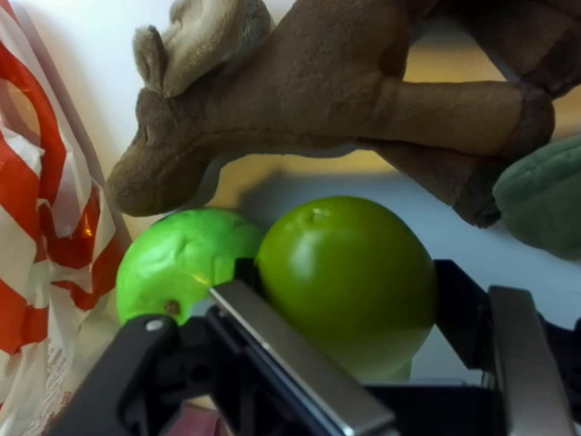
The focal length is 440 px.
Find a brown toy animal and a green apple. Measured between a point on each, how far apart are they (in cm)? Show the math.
Brown toy animal: pixel (313, 92), depth ~ 16.8 cm
Green apple: pixel (342, 261), depth ~ 13.4 cm
Difference across the image ~ 6.1 cm
Depth difference = 16.8 - 13.4 = 3.4 cm
Total distance = sqrt(difference across the image**2 + depth difference**2) = sqrt(6.1**2 + 3.4**2) = 7.0 cm
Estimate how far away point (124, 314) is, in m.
0.183
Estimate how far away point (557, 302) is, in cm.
20.1
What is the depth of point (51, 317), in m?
0.209
